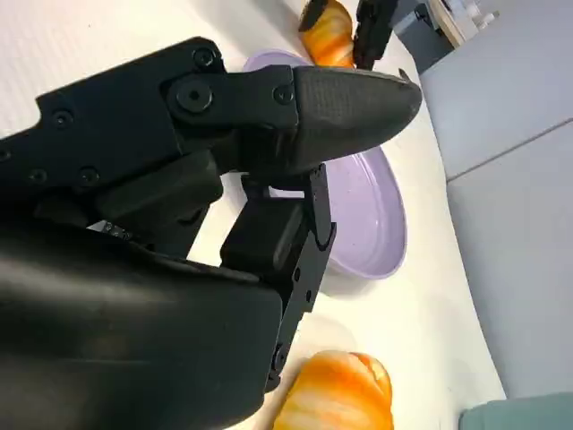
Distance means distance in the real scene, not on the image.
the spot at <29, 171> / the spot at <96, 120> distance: 0.6 in
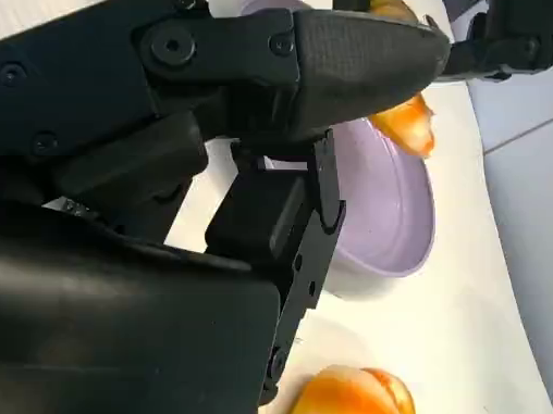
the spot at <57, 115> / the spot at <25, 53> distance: 0.4 in
